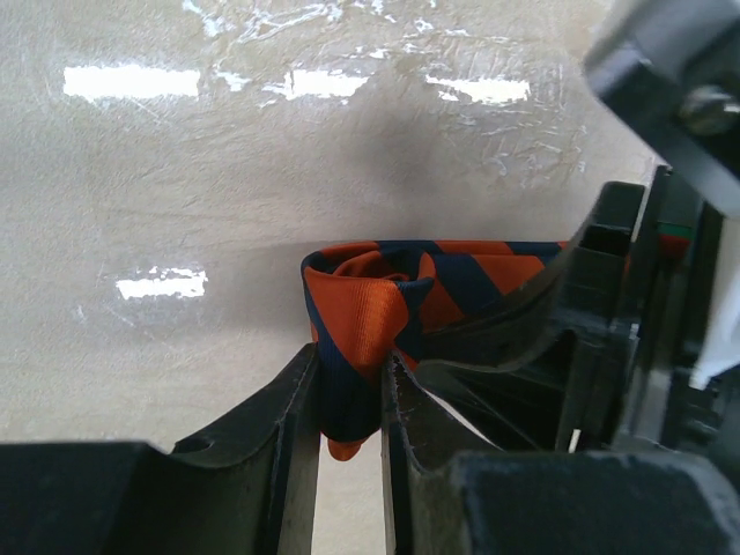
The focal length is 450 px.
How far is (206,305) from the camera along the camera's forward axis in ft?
0.603

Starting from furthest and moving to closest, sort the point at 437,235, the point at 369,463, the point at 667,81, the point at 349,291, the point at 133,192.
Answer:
the point at 369,463 > the point at 437,235 > the point at 133,192 > the point at 349,291 > the point at 667,81

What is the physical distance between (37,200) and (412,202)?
0.456ft

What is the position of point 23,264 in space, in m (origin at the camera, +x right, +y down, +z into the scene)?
(-0.129, -0.006, 0.163)

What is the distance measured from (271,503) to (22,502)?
0.144 feet

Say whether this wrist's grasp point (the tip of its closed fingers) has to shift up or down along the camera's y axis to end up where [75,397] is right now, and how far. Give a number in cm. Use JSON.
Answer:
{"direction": "down", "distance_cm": 2.3}

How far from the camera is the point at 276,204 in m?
0.178

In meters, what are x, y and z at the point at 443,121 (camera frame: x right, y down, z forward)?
(0.027, -0.065, 0.183)

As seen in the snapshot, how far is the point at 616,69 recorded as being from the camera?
0.209 feet

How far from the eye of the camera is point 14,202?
0.513ft

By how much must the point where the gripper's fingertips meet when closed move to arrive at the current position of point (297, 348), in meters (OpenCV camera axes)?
(-0.027, 0.005, 0.051)

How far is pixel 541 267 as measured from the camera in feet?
0.639

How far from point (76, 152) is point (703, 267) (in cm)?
19.0

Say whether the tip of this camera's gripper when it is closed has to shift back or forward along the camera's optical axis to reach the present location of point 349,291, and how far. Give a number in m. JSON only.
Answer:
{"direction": "back", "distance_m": 0.028}

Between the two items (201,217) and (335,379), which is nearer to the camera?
(335,379)

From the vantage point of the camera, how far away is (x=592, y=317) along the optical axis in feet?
0.312

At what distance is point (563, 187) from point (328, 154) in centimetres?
10.8

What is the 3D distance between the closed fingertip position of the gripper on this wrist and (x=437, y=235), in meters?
0.075

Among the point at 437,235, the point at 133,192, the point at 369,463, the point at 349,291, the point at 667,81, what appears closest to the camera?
the point at 667,81

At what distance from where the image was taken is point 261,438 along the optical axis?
0.251 ft

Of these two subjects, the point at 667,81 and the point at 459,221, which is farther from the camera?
the point at 459,221

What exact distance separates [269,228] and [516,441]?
12.2 cm

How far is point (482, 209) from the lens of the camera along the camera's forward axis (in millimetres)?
199

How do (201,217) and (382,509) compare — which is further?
(382,509)

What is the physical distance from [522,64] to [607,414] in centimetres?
14.3

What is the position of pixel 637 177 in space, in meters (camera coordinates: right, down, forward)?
(0.124, -0.050, 0.213)

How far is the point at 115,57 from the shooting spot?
150 mm
